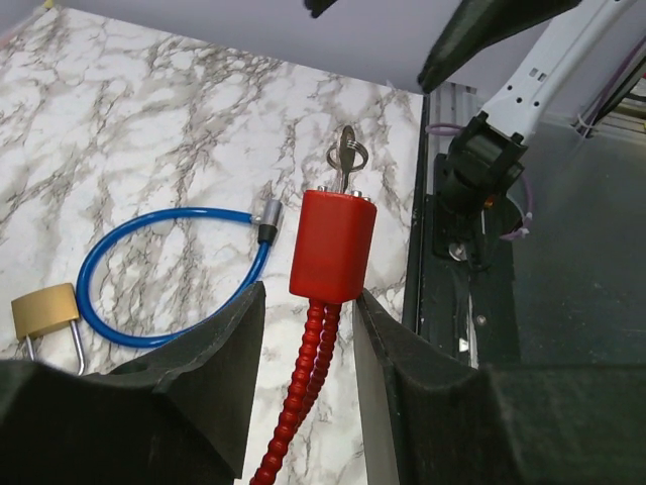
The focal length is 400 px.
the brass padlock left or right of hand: left
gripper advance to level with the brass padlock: 5.0 in
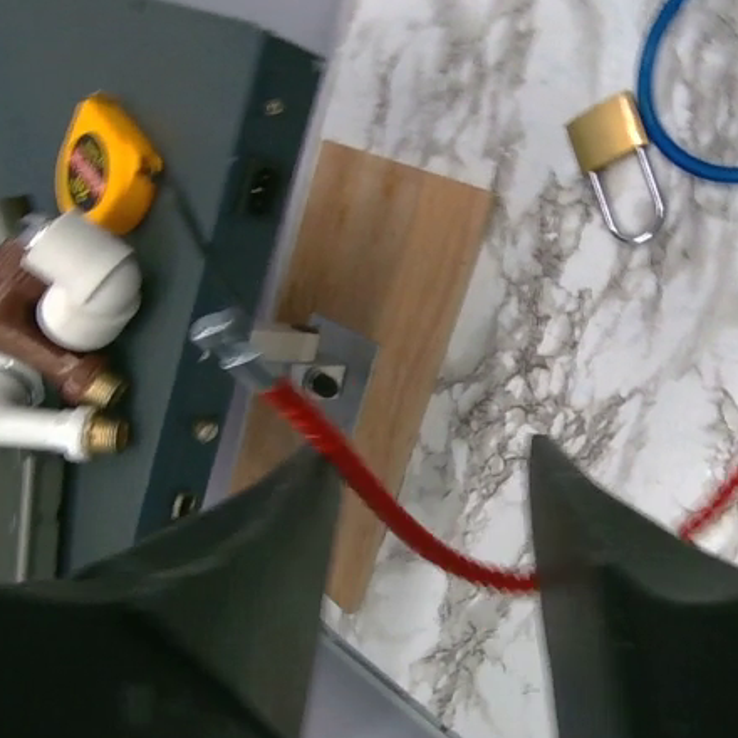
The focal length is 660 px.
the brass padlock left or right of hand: right
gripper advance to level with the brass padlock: 15.1 in
